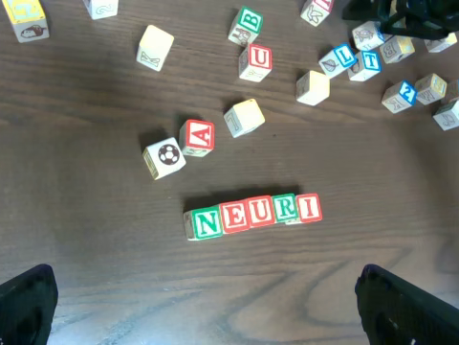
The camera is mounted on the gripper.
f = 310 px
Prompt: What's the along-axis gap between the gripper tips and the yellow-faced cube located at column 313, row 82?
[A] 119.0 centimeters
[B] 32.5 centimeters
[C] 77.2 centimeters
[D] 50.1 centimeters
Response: B

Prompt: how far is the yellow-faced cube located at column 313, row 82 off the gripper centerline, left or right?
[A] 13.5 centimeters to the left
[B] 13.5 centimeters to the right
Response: B

